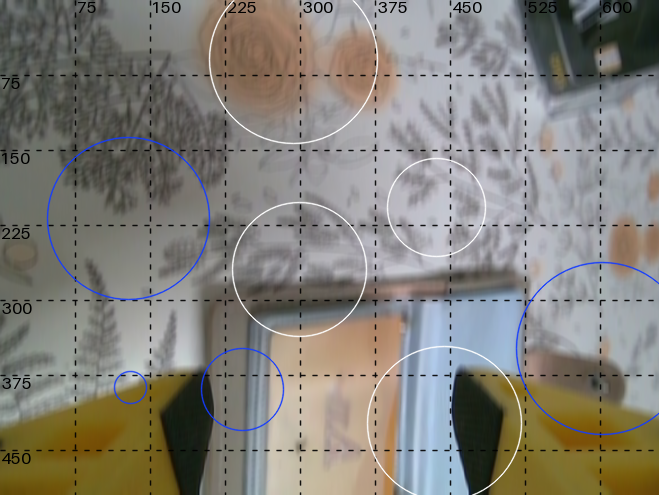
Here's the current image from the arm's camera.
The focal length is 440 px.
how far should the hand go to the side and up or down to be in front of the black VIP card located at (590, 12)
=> right: 11.9 centimeters and up: 7.4 centimeters
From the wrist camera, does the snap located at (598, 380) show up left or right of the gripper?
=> right
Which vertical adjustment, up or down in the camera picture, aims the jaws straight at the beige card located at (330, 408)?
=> down
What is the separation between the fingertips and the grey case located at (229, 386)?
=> about 5.3 centimeters
